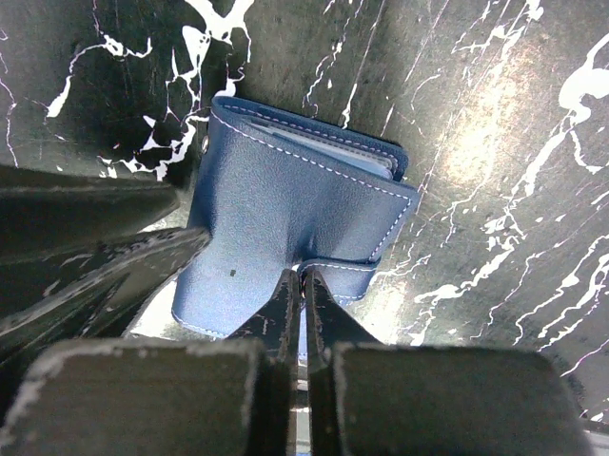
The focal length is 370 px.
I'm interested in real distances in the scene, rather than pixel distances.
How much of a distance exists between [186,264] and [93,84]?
0.071 meters

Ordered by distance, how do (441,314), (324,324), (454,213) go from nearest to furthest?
(324,324) → (454,213) → (441,314)

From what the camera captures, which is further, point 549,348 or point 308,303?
point 549,348

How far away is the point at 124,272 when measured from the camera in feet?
0.345

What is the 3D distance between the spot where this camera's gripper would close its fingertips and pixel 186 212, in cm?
5.8

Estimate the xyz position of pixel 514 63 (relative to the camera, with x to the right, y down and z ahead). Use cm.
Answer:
(6.7, -5.5, 12.0)

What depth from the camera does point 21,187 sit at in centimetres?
9.8

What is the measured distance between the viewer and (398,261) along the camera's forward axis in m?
0.170

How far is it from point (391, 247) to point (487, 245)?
42mm

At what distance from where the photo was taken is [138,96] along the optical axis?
0.130m

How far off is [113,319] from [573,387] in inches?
10.00

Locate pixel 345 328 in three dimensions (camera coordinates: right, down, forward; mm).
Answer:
(9, 23, 88)

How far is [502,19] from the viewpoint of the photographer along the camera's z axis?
0.113 m

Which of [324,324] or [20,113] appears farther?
[20,113]

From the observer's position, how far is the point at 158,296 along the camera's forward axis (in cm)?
18.9

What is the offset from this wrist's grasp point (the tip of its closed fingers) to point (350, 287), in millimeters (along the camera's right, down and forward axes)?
(19, 4, 7)

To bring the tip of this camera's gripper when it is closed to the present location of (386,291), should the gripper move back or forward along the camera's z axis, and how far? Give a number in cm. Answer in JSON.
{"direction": "forward", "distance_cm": 3.2}

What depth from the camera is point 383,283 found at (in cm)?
17.8

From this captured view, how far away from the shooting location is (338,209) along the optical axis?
135mm

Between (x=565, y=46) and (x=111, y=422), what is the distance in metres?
0.150

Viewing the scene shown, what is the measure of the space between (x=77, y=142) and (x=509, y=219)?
0.175 meters

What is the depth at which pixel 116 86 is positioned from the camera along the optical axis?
12.9 cm

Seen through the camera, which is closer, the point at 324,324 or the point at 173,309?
the point at 324,324

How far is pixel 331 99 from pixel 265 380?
0.107 m

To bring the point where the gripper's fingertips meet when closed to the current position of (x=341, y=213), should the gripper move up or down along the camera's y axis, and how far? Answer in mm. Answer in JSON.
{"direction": "up", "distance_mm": 26}

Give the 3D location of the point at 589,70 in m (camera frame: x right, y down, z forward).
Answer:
(0.092, -0.053, 0.121)

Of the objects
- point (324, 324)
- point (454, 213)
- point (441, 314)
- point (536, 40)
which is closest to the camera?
point (324, 324)
